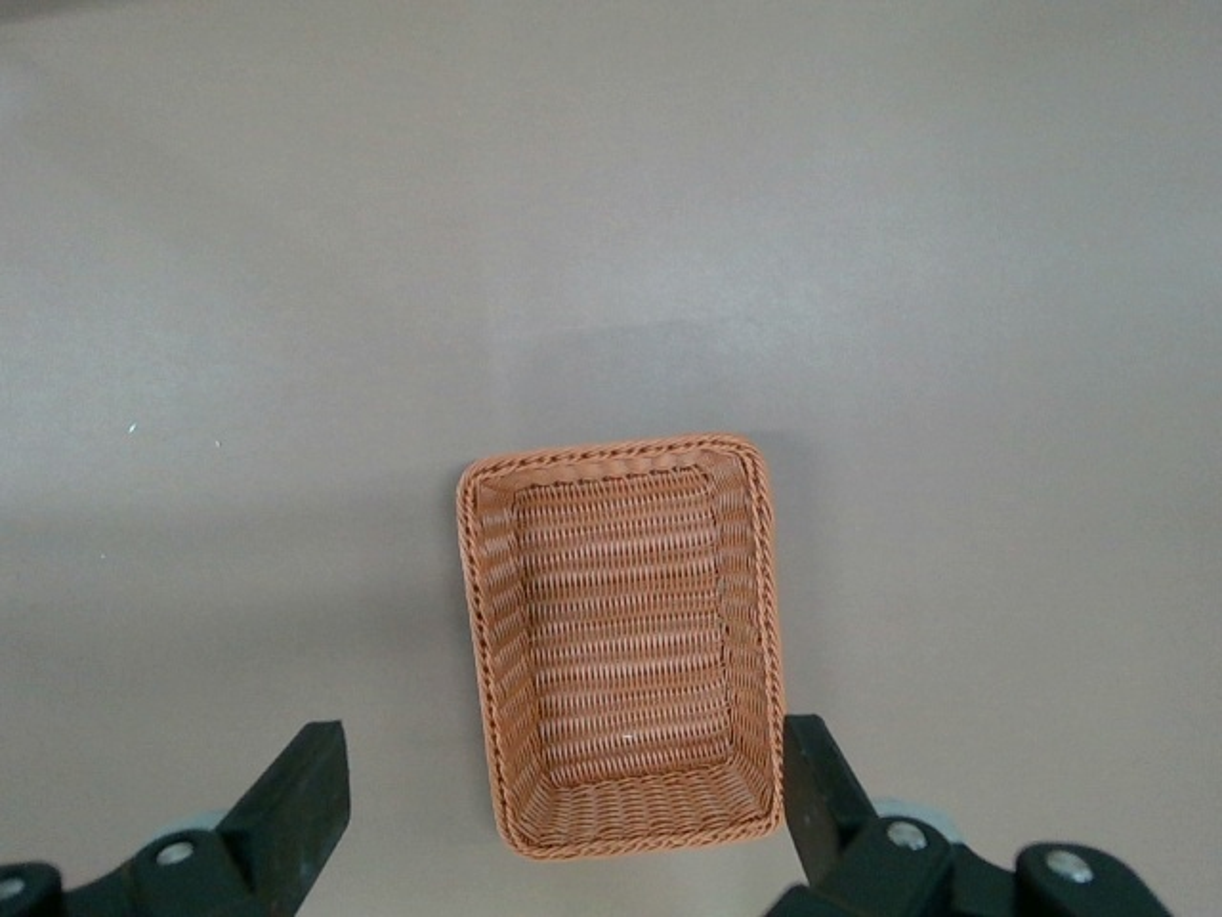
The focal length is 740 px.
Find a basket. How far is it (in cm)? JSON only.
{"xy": [617, 562], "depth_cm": 63.2}
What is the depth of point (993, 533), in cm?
63.4
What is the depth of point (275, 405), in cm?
62.4
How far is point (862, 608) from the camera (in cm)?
64.2
